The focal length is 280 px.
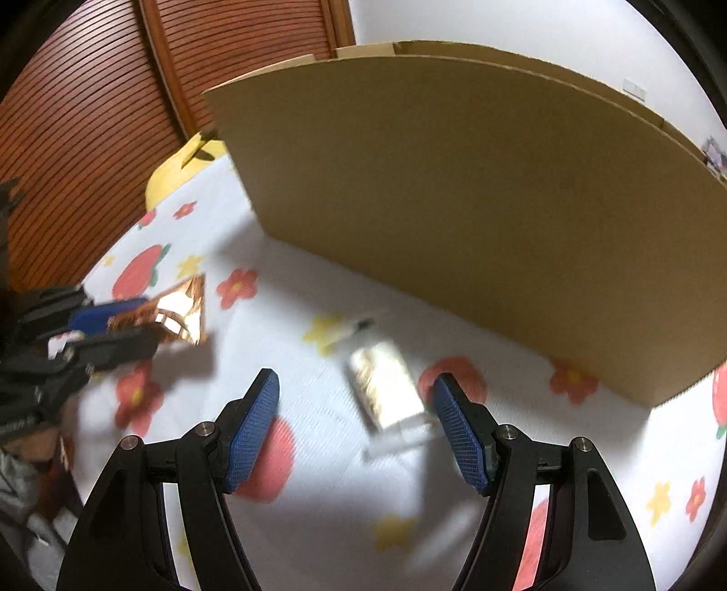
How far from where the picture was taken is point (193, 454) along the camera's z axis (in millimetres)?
61

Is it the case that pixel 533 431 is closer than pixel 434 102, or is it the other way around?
pixel 434 102

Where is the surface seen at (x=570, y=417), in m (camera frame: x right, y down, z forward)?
(0.106, 0.058, 0.100)

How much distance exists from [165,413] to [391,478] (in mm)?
132

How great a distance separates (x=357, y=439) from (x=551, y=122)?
0.135 m

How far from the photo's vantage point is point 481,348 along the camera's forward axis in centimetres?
13.1

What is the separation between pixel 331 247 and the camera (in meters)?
0.163

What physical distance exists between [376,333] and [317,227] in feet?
0.224

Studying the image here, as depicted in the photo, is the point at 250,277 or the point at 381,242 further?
the point at 250,277

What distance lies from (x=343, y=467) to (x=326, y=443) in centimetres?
1.4

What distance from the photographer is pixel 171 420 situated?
4.94 inches

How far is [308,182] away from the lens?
0.415ft

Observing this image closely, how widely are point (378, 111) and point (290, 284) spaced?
0.120 m

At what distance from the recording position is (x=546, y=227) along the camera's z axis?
0.239 ft

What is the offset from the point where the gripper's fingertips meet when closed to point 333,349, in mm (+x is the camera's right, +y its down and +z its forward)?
(-13, -11, 13)

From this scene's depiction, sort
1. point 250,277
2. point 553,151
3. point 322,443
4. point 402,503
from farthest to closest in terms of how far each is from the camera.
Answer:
1. point 250,277
2. point 322,443
3. point 402,503
4. point 553,151

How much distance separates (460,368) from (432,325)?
0.028m

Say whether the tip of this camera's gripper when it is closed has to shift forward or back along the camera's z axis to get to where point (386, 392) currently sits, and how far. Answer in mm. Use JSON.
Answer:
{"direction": "back", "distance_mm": 19}

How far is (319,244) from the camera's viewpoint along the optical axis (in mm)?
169

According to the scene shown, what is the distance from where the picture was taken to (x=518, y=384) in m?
0.116

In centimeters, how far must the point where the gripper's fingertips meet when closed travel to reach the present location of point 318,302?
5.3

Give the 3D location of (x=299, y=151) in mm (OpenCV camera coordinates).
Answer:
(-26, -67, 111)

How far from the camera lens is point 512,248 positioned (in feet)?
0.291

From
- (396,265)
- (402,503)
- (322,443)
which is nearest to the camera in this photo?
(402,503)

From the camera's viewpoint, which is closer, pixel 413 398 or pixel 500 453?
pixel 500 453

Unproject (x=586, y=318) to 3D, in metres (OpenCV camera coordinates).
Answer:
(0.094, 0.007, 0.086)

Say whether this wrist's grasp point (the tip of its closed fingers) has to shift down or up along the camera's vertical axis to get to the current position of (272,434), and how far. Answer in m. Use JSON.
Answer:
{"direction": "down", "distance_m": 0.027}
